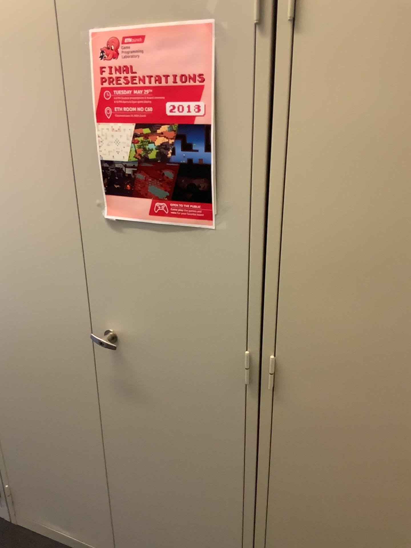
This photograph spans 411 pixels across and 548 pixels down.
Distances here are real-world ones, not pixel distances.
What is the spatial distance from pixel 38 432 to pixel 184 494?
56cm

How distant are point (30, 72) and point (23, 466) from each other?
1.36 meters

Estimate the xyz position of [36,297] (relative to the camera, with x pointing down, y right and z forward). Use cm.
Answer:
(9, -50, 136)

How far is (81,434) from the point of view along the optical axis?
4.86ft

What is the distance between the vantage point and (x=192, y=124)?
971 millimetres

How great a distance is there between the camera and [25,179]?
1229 millimetres

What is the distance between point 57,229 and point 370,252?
2.64 ft

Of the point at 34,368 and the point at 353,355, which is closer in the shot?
the point at 353,355

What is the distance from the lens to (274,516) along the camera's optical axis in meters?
1.25

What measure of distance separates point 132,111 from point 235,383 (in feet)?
2.31

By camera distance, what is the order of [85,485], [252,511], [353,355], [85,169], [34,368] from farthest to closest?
[85,485] > [34,368] > [252,511] > [85,169] > [353,355]

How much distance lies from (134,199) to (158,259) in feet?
0.52

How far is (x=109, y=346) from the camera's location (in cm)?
130

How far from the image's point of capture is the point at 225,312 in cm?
110

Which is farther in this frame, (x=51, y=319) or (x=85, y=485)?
(x=85, y=485)

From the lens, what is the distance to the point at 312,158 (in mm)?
904

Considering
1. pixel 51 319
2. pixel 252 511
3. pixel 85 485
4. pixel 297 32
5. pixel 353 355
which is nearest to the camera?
pixel 297 32

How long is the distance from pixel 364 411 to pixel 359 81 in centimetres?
70

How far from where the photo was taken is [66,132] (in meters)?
1.12

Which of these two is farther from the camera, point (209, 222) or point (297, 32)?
point (209, 222)

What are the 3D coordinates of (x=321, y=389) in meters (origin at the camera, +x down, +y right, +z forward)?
(0.28, 0.27, 1.06)

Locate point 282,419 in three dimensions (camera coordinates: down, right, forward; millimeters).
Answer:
(379, 195, 1135)

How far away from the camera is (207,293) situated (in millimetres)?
1107
